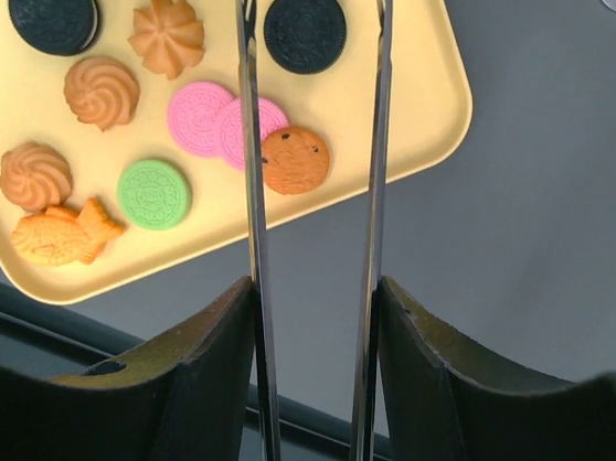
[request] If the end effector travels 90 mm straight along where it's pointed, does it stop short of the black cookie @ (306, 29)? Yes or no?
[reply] Yes.
